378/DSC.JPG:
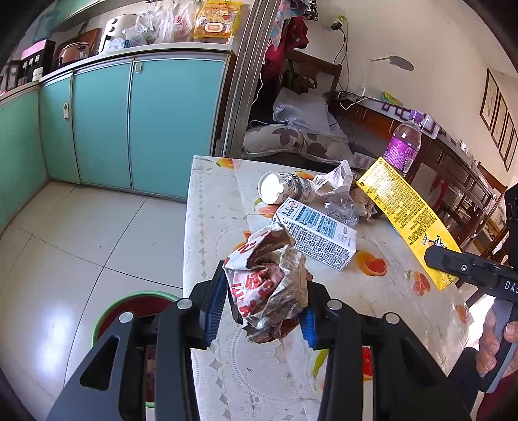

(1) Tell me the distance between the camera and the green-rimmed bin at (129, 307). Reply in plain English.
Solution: Seen from the camera, the green-rimmed bin at (129, 307) lies at a depth of 0.33 m.
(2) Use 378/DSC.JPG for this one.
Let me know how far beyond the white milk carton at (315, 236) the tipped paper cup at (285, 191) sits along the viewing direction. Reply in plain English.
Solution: Compared with the white milk carton at (315, 236), the tipped paper cup at (285, 191) is farther from the lens by 0.07 m.
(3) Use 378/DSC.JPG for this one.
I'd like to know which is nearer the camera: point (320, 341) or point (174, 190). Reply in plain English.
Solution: Of point (320, 341) and point (174, 190), the shallower in depth is point (320, 341).
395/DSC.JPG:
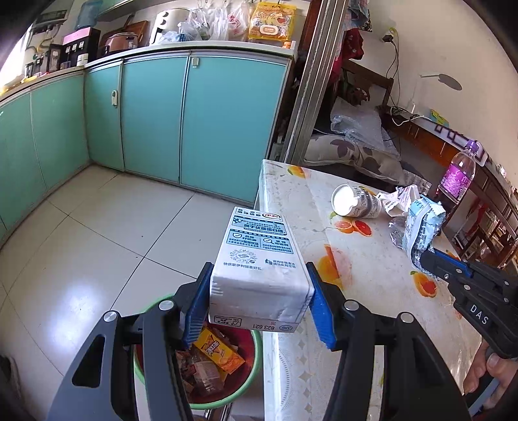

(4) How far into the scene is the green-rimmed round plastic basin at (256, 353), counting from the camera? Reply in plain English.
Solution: The green-rimmed round plastic basin at (256, 353) has a depth from the camera of 0.29 m.
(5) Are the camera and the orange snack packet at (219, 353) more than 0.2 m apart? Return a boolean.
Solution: true
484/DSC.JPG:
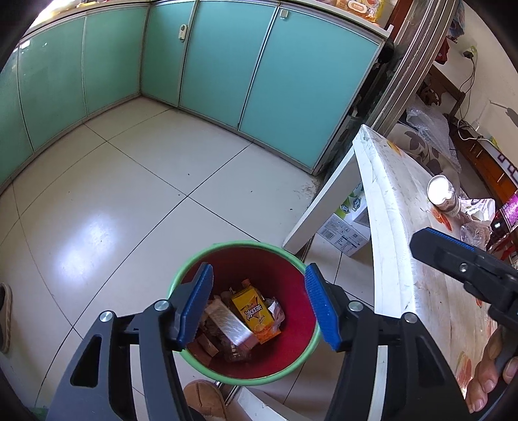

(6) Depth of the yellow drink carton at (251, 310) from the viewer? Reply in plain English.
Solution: Looking through the camera, the yellow drink carton at (251, 310) is about 0.39 m away.
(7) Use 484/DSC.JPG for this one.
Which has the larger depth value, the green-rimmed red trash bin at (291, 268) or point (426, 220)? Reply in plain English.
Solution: From the camera's viewpoint, the farther of the green-rimmed red trash bin at (291, 268) and point (426, 220) is the green-rimmed red trash bin at (291, 268).
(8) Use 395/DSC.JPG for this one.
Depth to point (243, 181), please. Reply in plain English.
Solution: The camera is separated from point (243, 181) by 0.93 m.
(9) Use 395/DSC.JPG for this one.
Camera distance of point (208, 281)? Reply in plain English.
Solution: Point (208, 281) sits 0.10 m from the camera.
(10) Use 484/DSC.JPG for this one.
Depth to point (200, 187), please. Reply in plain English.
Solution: Looking through the camera, point (200, 187) is about 0.71 m away.
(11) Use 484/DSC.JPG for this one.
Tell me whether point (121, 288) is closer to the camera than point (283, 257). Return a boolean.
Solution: false
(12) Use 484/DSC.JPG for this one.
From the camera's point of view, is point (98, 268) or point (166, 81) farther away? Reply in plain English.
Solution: Comparing point (166, 81) with point (98, 268), the object at greater depth is point (166, 81).
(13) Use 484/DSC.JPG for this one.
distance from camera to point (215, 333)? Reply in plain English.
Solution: Point (215, 333) sits 0.36 m from the camera.
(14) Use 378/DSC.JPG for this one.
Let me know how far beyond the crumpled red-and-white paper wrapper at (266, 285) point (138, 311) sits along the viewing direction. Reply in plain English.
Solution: Point (138, 311) is more remote from the camera than the crumpled red-and-white paper wrapper at (266, 285) by 0.27 m.
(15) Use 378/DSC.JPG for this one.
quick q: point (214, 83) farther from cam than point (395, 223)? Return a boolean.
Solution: true
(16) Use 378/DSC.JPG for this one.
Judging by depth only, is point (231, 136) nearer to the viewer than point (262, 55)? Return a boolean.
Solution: false
